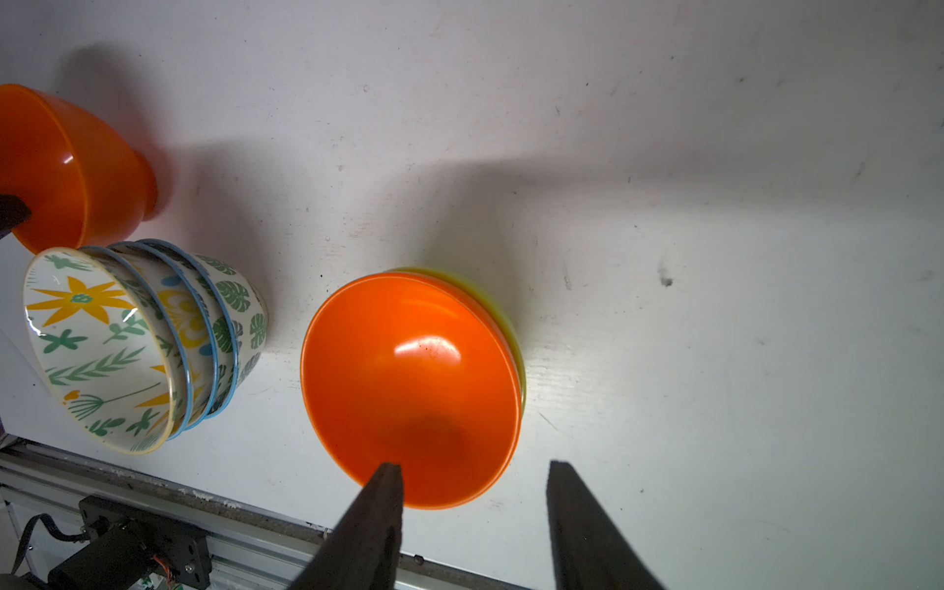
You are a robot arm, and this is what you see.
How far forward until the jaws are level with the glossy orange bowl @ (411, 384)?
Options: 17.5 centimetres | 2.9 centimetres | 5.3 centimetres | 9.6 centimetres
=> 9.6 centimetres
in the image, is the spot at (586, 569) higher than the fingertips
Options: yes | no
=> no
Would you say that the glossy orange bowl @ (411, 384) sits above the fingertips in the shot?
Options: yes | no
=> yes
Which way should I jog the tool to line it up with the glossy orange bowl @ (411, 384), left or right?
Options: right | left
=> left
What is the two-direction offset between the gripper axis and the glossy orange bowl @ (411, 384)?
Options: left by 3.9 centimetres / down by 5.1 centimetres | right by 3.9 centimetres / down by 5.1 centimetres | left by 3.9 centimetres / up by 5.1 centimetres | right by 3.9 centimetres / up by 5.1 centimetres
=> left by 3.9 centimetres / down by 5.1 centimetres
